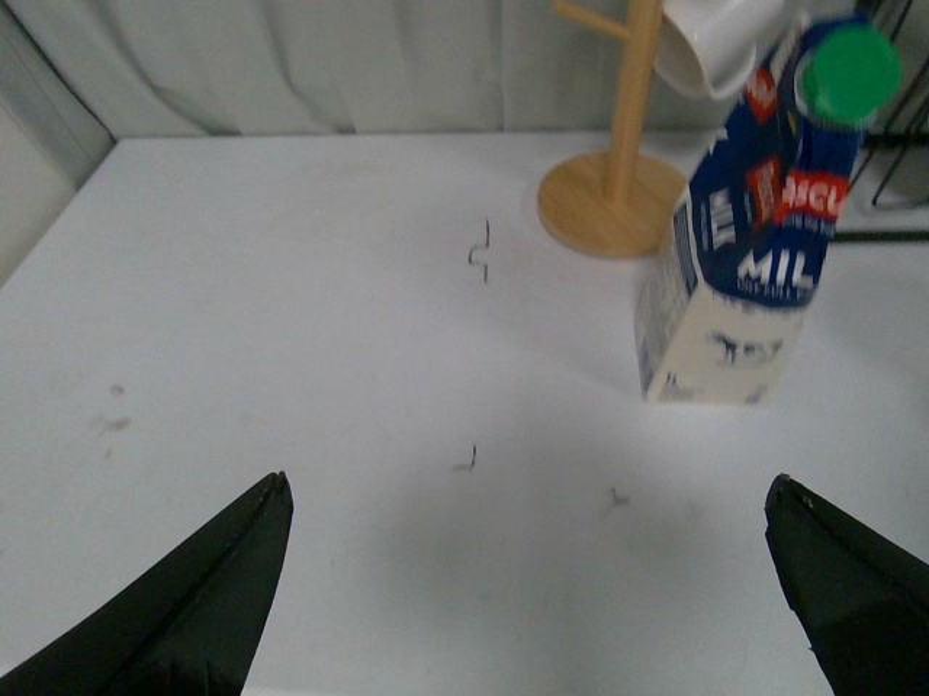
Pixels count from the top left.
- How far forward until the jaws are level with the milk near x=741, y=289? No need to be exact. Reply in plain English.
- The forward offset of the milk near x=741, y=289 from the gripper's fingertips along the gripper's axis is 16 cm.
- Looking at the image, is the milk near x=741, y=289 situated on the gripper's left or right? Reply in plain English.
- To bring the tool in line with the milk near x=741, y=289, nudge it right.
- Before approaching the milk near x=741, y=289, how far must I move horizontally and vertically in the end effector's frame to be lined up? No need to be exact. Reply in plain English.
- To center the milk near x=741, y=289 on the tool axis, the gripper moves 11 cm to the right and 3 cm down.
